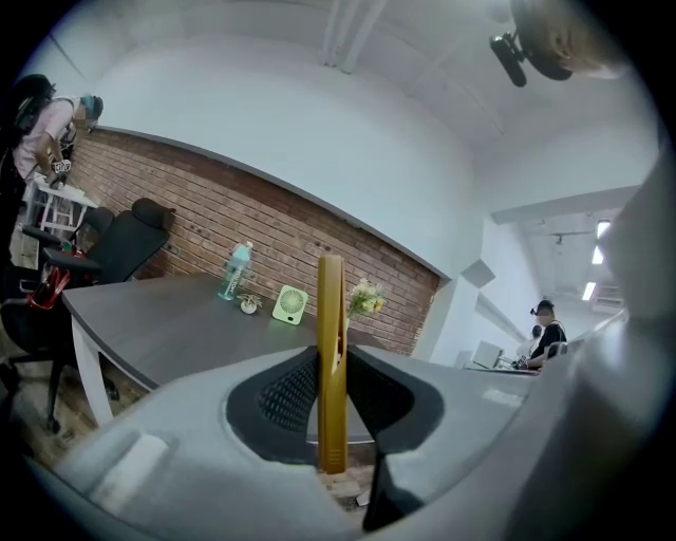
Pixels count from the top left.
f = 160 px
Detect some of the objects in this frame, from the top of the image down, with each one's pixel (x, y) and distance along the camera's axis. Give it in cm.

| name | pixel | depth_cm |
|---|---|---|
| clear plastic bottle | [237, 266] | 62.4 |
| flower bouquet in vase | [365, 298] | 69.0 |
| small potted plant | [249, 303] | 58.1 |
| green square fan | [289, 305] | 72.4 |

